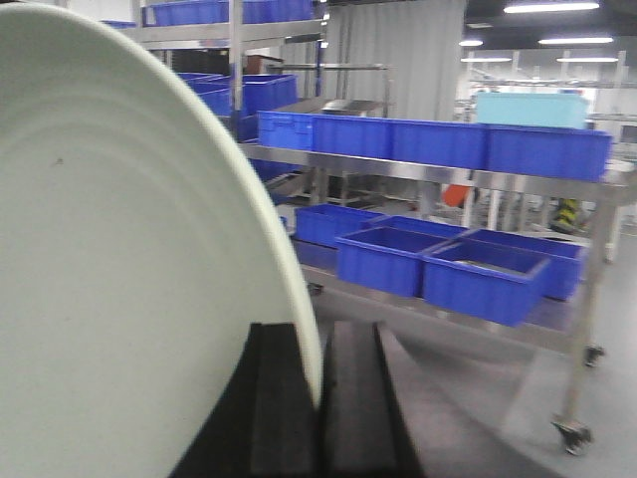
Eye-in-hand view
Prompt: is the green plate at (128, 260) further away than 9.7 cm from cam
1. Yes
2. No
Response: 1

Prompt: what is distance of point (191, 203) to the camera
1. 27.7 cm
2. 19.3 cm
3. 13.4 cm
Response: 3

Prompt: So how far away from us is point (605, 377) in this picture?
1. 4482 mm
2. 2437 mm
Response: 2

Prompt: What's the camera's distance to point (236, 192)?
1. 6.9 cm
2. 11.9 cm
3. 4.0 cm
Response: 2

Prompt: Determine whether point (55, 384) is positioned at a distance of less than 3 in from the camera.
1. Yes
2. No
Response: 2

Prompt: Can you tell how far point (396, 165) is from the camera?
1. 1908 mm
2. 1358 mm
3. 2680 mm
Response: 1

